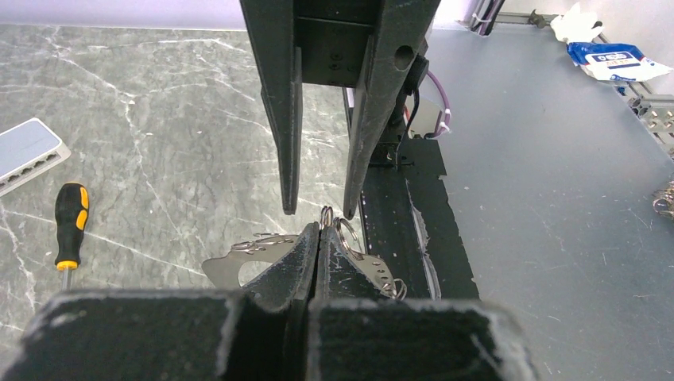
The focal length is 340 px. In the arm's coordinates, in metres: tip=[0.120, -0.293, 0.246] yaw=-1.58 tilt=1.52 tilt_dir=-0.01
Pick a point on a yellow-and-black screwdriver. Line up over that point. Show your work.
Yellow-and-black screwdriver: pixel (71, 210)
Going straight down, the gripper lands at: (315, 349)
Error right in the picture ≈ -0.272 m
Error up in the picture ≈ 0.126 m
Picture right, in the arm's axes = (cos(yaw), sin(yaw)) = (cos(-1.58), sin(-1.58)) = (-0.009, -1.000)
Picture up, in the arm's axes = (-sin(yaw), cos(yaw)) = (1.000, -0.009)
Move = error right · picture right + error up · picture up = -0.272 · (-0.009, -1.000) + 0.126 · (1.000, -0.009) = (0.128, 0.271) m
Target = tip + move = (0.120, -0.293) + (0.128, 0.271) = (0.248, -0.022) m
Distance to move = √(0.128² + 0.271²) = 0.300 m
Lined up already (within 0.02 m)? 0.300 ≥ 0.02, so no
